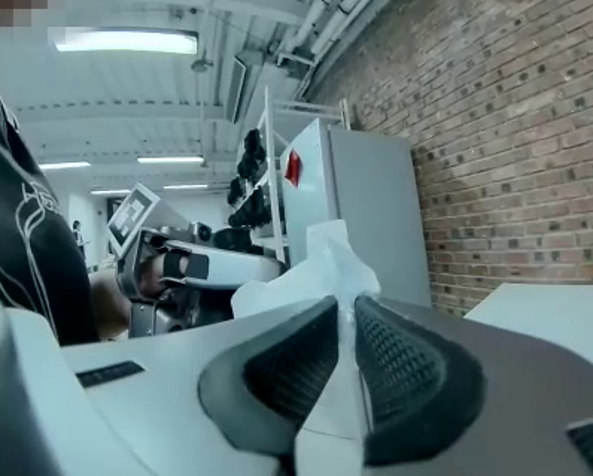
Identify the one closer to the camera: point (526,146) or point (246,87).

point (526,146)

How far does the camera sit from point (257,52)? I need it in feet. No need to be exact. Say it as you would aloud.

six feet

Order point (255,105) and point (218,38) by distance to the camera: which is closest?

point (218,38)

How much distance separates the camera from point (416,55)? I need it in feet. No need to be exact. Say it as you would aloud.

three feet

